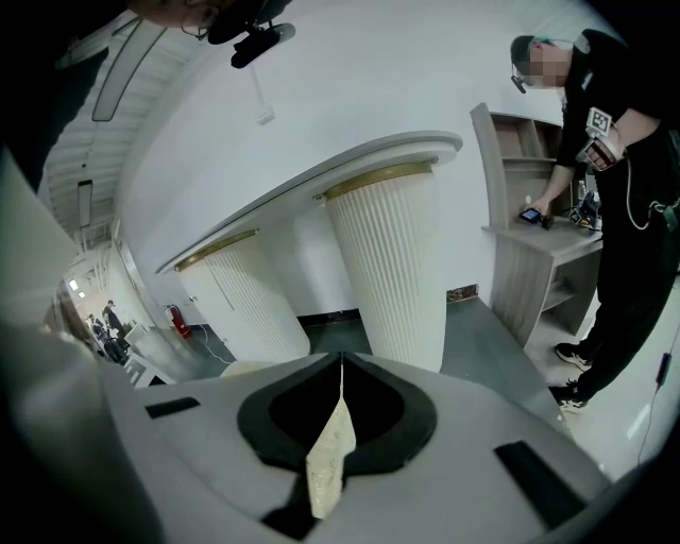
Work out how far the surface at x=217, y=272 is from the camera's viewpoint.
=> 0.499 m.
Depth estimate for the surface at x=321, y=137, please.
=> 0.646 m.
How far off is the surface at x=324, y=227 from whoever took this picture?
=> 0.833 m.
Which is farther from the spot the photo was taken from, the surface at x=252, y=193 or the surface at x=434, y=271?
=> The surface at x=252, y=193.
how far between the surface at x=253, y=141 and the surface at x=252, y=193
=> 0.302 m.
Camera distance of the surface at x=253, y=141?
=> 0.686 m.
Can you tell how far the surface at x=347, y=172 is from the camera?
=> 0.229 m.
